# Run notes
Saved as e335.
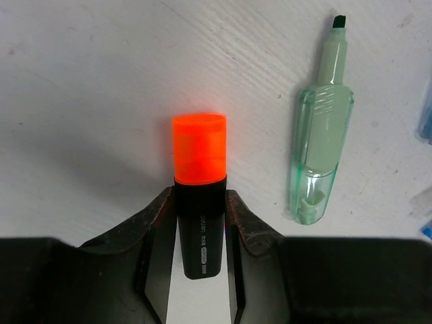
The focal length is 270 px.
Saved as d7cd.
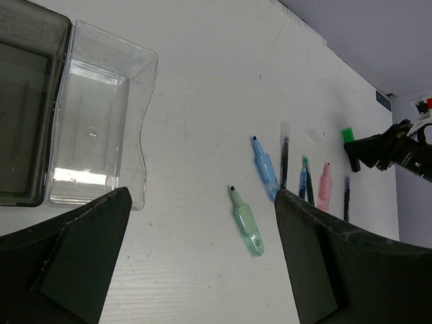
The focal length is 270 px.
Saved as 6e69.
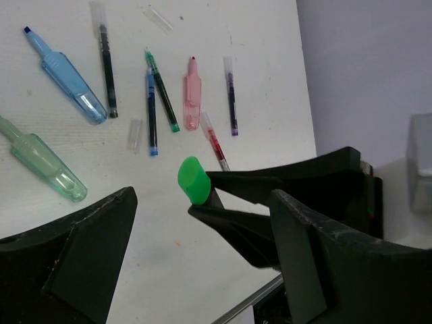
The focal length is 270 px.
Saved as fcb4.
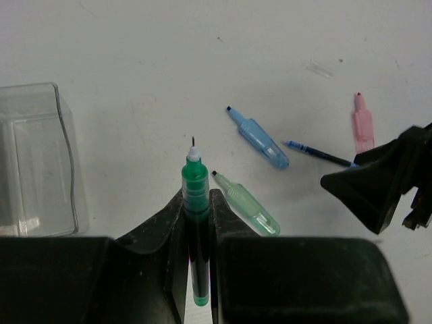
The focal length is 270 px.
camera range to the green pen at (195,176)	3.5 inches.
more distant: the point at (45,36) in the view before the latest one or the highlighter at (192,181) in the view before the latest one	The point at (45,36) in the view before the latest one.
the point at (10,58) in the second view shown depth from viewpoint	9.8 inches.
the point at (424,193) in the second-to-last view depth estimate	5.0 inches.
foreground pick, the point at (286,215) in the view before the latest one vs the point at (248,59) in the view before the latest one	The point at (286,215) in the view before the latest one.
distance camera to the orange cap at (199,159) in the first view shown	5.0 inches.
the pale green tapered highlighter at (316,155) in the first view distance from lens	5.7 inches.
